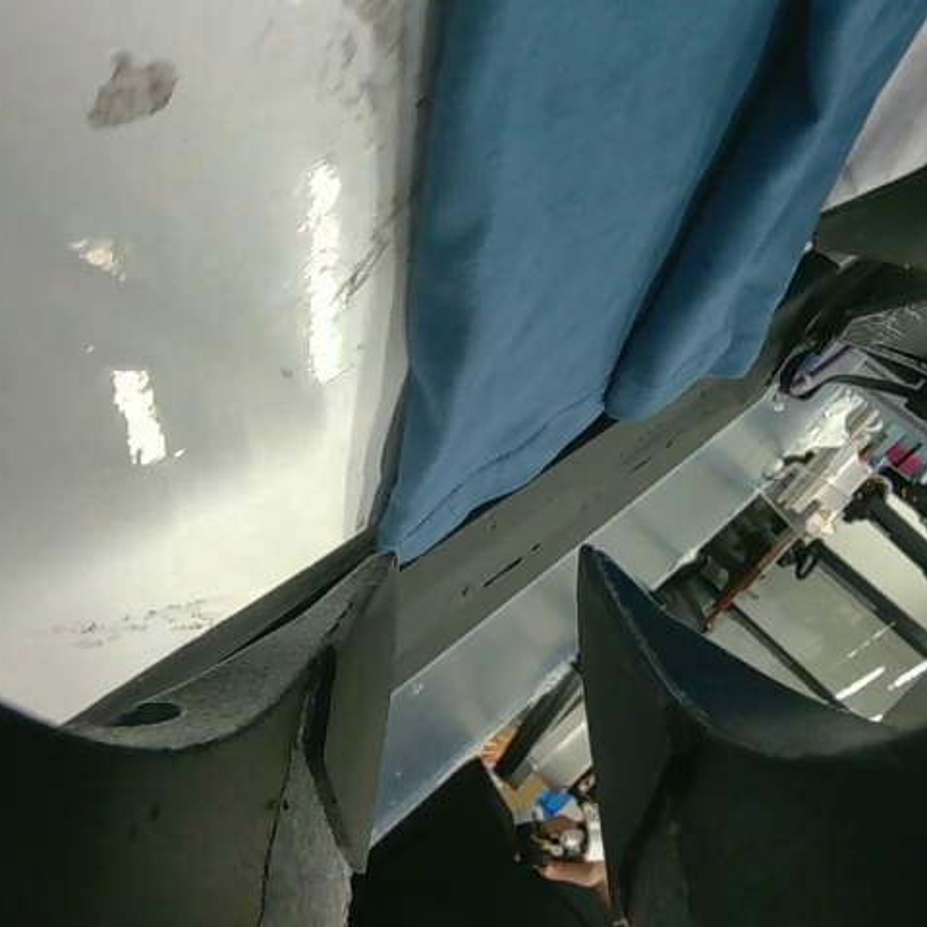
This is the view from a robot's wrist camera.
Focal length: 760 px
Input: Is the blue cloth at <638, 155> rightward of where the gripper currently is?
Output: Yep
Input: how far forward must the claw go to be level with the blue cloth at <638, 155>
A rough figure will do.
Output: 8 centimetres
